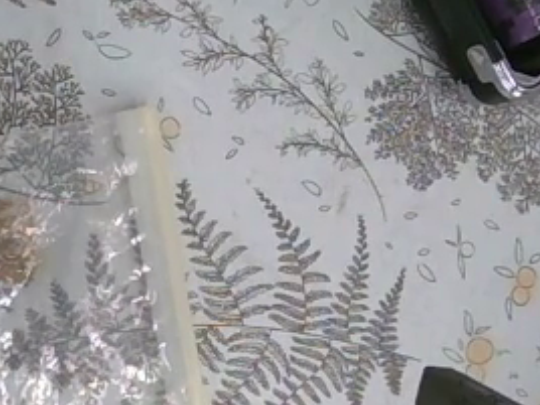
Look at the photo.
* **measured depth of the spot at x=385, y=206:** 0.341 m.
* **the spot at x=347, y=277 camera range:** 0.333 m.
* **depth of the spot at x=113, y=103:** 0.297 m.
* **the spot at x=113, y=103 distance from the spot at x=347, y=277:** 0.110 m.
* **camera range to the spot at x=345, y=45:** 0.334 m.
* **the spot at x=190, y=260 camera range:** 0.307 m.
